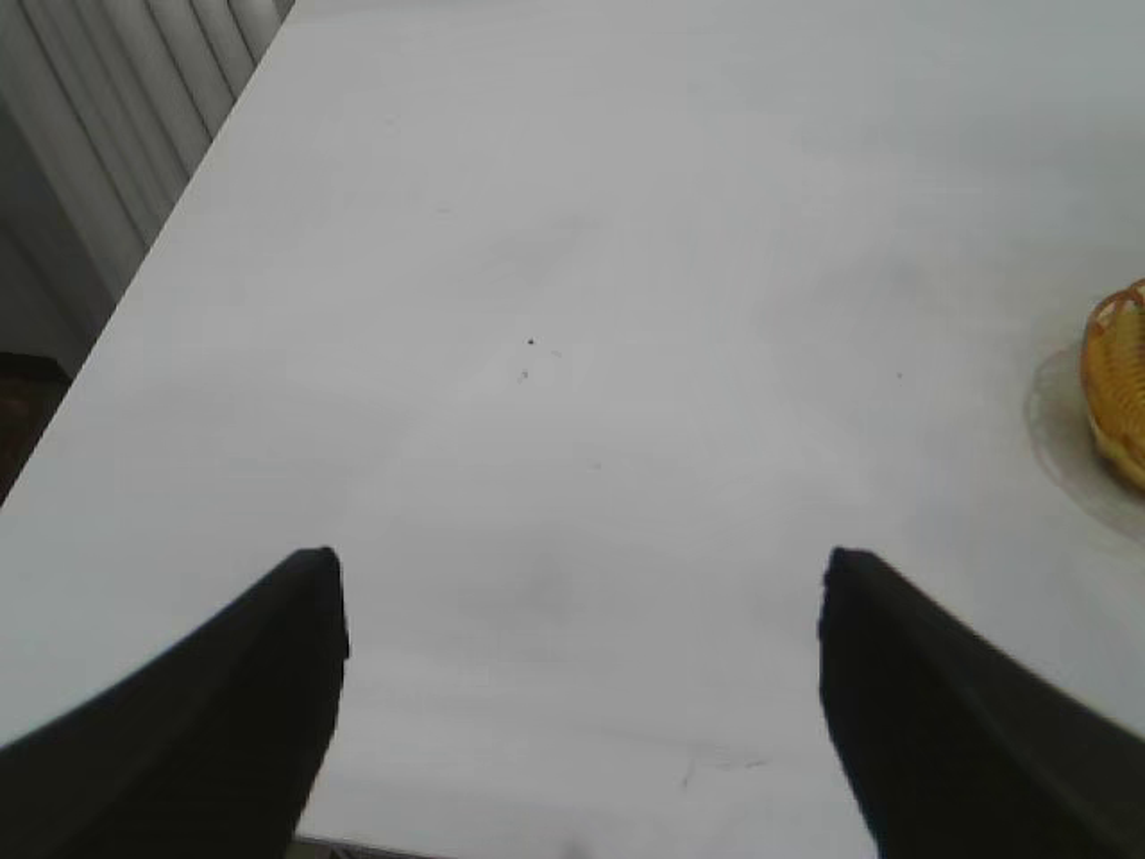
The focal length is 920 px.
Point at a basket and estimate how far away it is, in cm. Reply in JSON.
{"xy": [1115, 326], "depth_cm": 38.1}
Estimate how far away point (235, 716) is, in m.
0.084
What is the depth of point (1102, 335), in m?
0.378
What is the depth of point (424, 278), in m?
0.445
